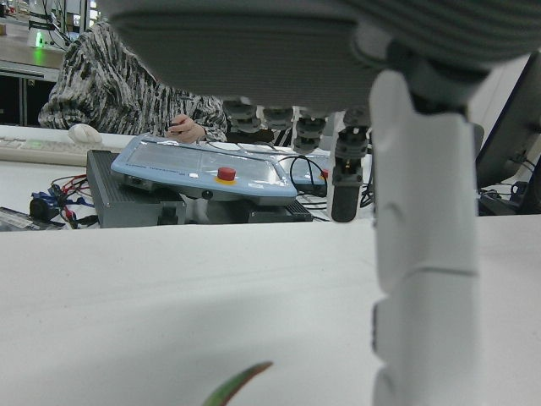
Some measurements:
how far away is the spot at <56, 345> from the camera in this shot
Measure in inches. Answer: 10 inches
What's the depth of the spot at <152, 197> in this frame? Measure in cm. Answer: 55 centimetres
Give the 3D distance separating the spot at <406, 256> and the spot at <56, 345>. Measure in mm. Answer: 272 millimetres
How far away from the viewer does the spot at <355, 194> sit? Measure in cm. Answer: 21 centimetres
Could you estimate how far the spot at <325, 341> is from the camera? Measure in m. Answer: 0.32 metres
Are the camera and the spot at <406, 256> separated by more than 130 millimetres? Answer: no
